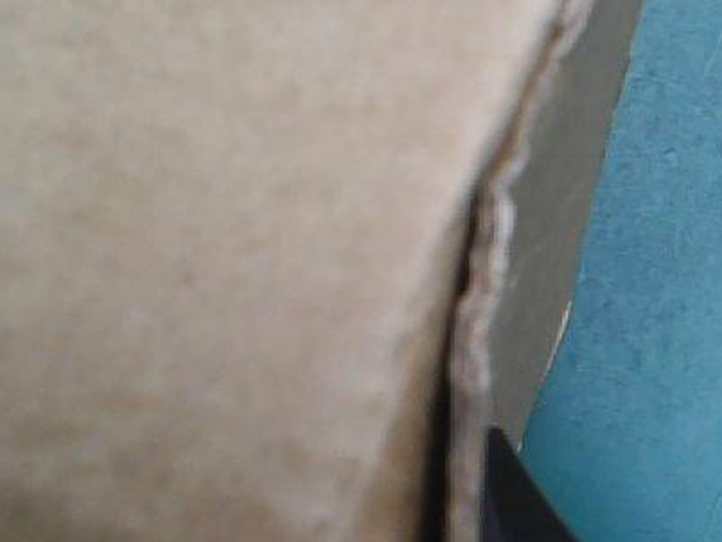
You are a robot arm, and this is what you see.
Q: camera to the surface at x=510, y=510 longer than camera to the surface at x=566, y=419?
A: No
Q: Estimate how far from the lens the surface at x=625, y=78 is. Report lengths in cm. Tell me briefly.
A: Close to 25.8 cm.
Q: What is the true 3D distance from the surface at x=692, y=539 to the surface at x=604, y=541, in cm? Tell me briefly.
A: Looks like 2.3 cm.
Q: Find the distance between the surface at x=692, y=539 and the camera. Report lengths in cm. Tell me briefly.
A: Around 23.4 cm.
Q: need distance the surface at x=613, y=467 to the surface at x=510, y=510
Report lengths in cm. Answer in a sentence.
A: My estimate is 16.0 cm.
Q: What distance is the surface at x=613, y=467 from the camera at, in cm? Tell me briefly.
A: Close to 24.2 cm.
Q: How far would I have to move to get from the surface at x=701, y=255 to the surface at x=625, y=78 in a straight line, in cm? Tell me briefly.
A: approx 5.7 cm
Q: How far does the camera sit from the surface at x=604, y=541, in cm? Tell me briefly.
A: Roughly 23.9 cm.
